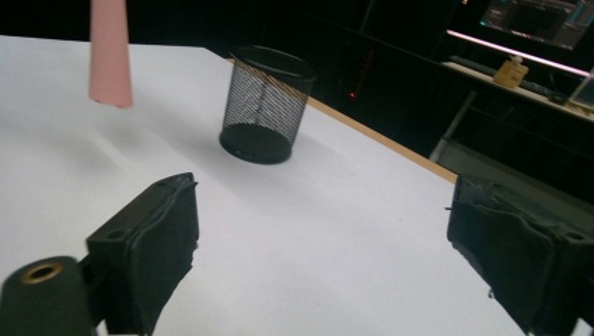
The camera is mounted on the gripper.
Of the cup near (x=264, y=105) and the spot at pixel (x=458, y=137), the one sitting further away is the spot at pixel (x=458, y=137).
